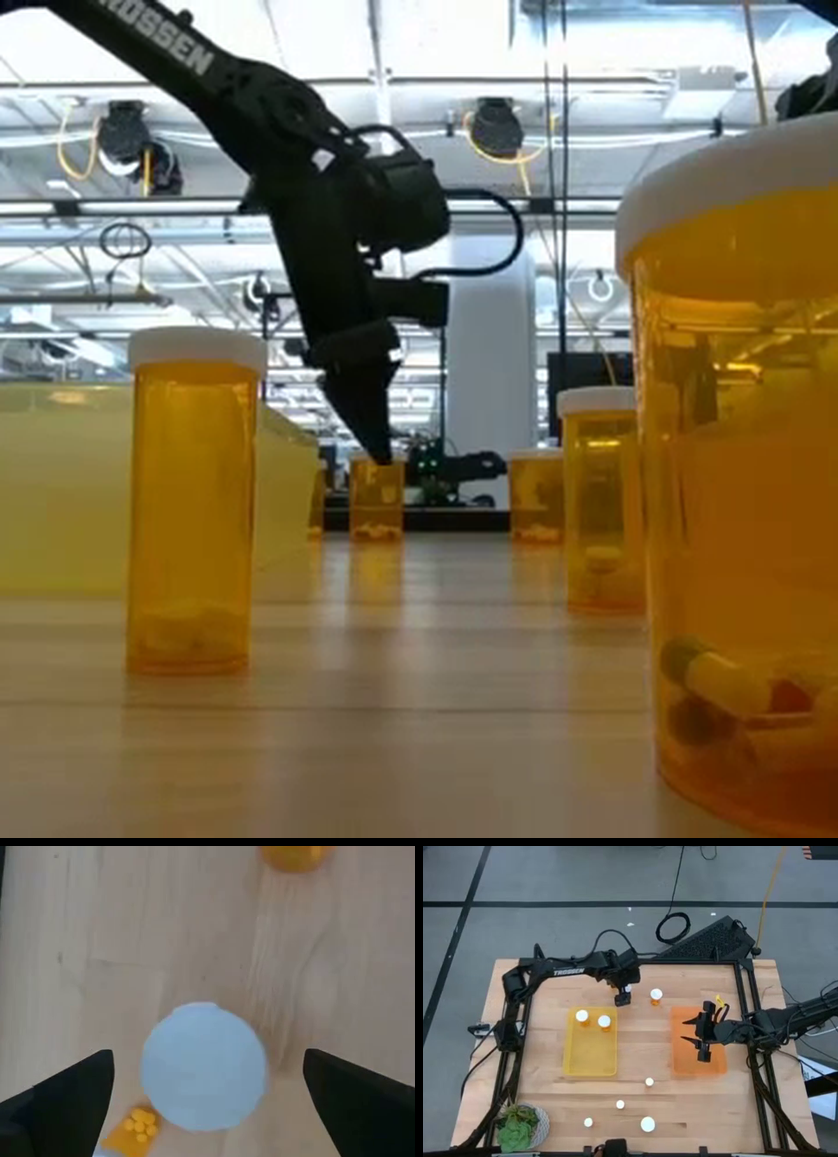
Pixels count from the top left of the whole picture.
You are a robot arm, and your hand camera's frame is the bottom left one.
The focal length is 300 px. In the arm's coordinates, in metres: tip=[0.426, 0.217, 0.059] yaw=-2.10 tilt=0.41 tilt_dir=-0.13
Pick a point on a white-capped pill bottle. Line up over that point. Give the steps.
White-capped pill bottle: at (204, 1078)
Where the gripper would land: (211, 1064)
Error right in the image ≈ -0.002 m
Error up in the image ≈ -0.003 m
Image right, in the arm's axes = (cos(yaw), sin(yaw)) = (cos(-2.10), sin(-2.10)) = (-0.505, -0.863)
Image up, in the arm's axes = (-sin(yaw), cos(yaw)) = (0.863, -0.505)
Move = error right × image right + error up × image up = -0.002 × (-0.505, -0.863) + (-0.003) × (0.863, -0.505) = (-0.002, 0.003) m
Target = tip + move = (0.426, 0.217) + (-0.002, 0.003) = (0.424, 0.220) m
Length of the move = √((-0.002)² + 0.003²) = 0.004 m
Lined up already (within 0.02 m)? 0.004 < 0.02, so yes
